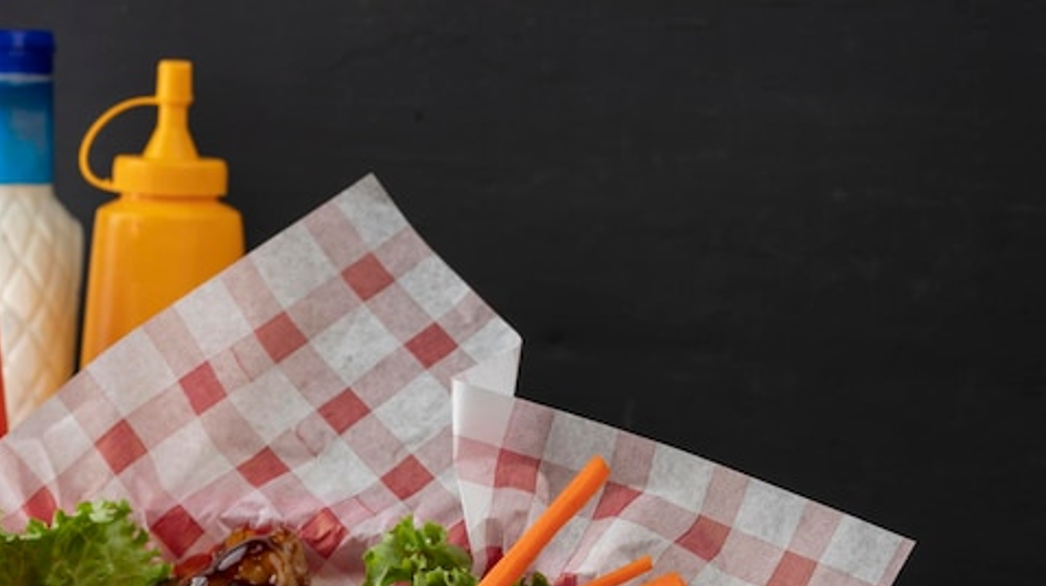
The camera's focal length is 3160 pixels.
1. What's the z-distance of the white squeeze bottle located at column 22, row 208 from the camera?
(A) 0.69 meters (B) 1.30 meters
B
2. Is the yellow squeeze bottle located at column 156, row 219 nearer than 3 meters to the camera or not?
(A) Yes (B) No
A
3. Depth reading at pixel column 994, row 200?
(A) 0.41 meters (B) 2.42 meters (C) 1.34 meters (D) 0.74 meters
C
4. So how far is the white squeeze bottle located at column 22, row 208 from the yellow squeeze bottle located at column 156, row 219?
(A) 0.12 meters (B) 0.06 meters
B
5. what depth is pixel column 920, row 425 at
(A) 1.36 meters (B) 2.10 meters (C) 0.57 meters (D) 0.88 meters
A
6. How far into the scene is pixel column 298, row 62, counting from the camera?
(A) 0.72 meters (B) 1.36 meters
B
